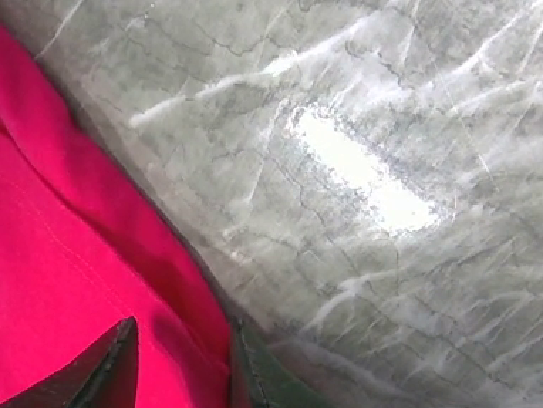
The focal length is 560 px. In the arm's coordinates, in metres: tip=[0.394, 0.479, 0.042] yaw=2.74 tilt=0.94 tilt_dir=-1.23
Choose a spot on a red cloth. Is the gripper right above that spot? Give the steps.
Red cloth: at (34, 246)
Where the gripper would land: (215, 321)
Error right in the image ≈ -0.072 m
Error up in the image ≈ 0.013 m
Image right, in the arm's axes = (cos(yaw), sin(yaw)) = (cos(2.74), sin(2.74)) = (-0.920, 0.391)
Image up, in the arm's axes = (-sin(yaw), cos(yaw)) = (-0.391, -0.920)
Move = error right × image right + error up × image up = -0.072 × (-0.920, 0.391) + 0.013 × (-0.391, -0.920) = (0.061, -0.040) m
Target = tip + move = (0.394, 0.479) + (0.061, -0.040) = (0.455, 0.439) m
Length of the move = √(0.061² + (-0.040)²) = 0.073 m
Lined up (within 0.02 m)? 0.073 ≥ 0.02, so no
